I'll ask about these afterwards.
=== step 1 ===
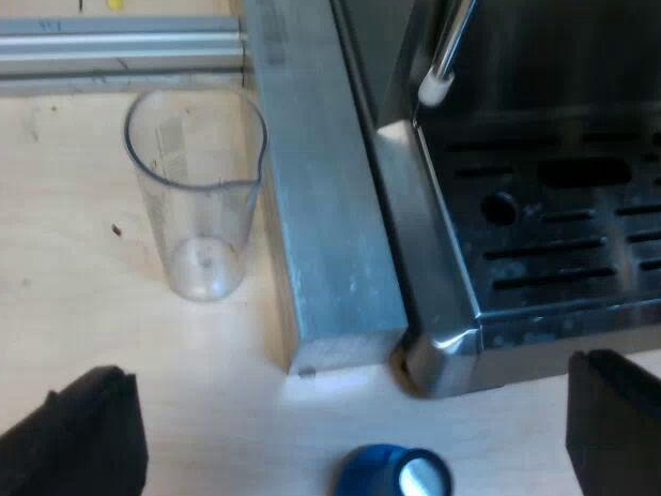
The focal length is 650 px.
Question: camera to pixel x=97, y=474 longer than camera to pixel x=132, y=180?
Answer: Nope

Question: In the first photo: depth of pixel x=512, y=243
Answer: 312 millimetres

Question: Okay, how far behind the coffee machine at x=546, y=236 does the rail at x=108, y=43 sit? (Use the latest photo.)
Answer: 49 millimetres

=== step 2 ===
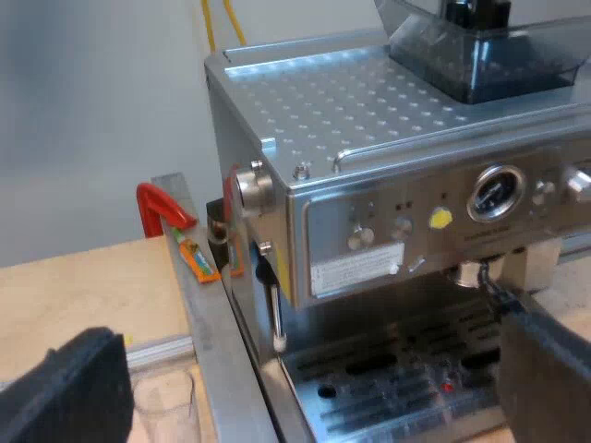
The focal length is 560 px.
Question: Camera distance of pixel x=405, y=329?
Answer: 600 millimetres

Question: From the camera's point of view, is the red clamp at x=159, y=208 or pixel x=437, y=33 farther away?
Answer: The red clamp at x=159, y=208

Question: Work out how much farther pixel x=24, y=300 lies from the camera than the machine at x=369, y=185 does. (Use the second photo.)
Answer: 391 millimetres

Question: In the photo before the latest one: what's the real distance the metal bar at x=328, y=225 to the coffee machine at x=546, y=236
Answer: 108 millimetres

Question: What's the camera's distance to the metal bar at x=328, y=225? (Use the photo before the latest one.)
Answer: 307 millimetres

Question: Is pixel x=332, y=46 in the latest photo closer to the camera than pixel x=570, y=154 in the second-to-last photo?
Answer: Nope

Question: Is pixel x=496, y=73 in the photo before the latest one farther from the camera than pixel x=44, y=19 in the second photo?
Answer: Nope

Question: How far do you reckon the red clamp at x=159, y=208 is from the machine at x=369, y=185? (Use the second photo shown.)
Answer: 502 millimetres

